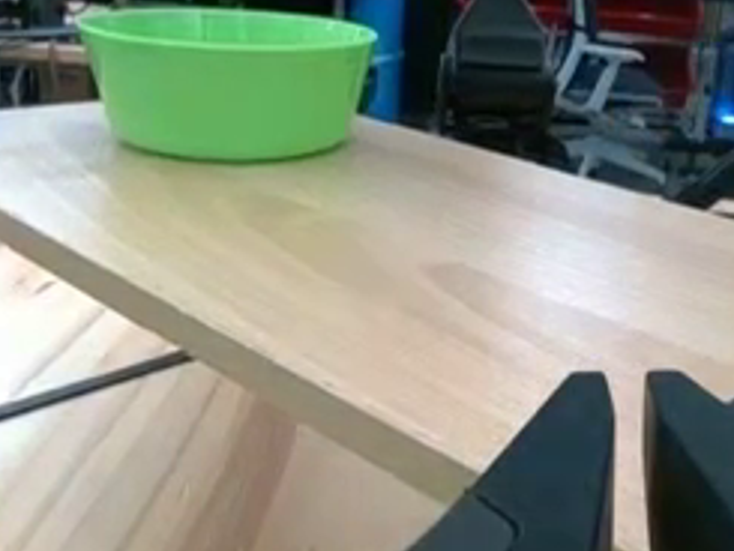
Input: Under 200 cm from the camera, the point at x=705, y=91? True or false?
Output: False
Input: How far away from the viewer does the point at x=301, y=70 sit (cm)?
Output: The depth is 38.4 cm.
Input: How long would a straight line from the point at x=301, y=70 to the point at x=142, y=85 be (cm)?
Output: About 5.9 cm, straight-line.
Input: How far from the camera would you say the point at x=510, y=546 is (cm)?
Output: I'd say 6.7 cm.
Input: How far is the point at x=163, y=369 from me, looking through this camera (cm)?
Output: Approximately 58.5 cm.
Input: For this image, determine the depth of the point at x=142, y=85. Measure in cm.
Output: Around 38.4 cm.
